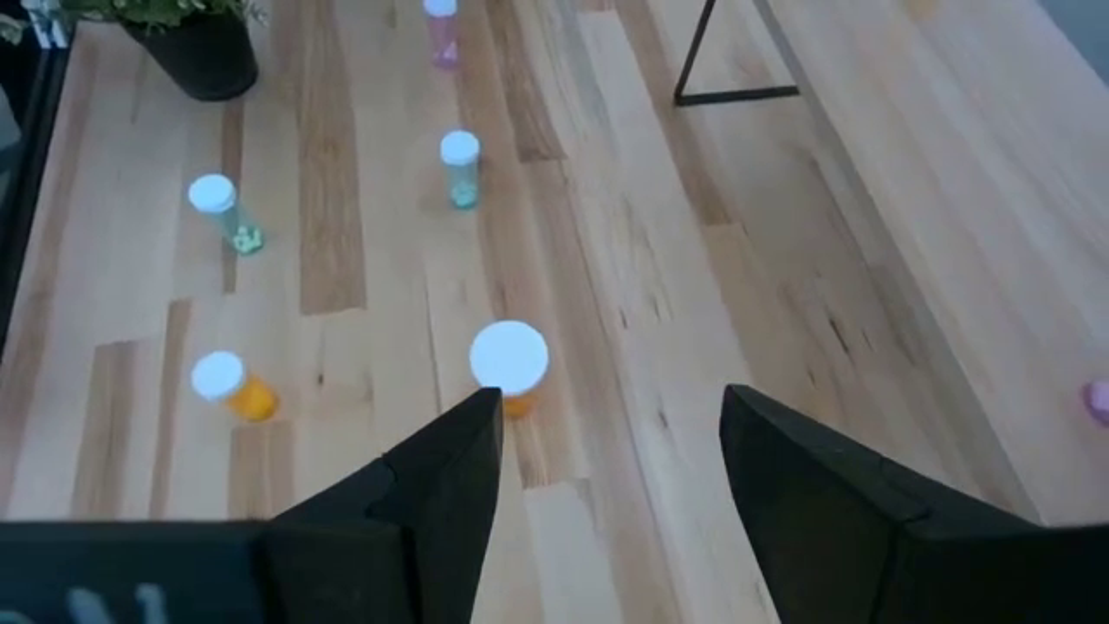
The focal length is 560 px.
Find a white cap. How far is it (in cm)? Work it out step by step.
Pixel: (510, 357)
Edges: (473, 342), (545, 371)
Size in the image = sqrt((545 - 473)^2 + (371 - 342)^2) = 78 px
Real size: about 4.5 cm
Depth = focal length * real size / size in the image = 560 * 4.5 / 78 = 32.3 cm
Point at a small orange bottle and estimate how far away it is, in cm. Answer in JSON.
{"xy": [226, 382], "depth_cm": 30.8}
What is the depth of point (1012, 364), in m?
0.258
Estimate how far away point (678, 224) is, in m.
0.458
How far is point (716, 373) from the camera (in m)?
0.404
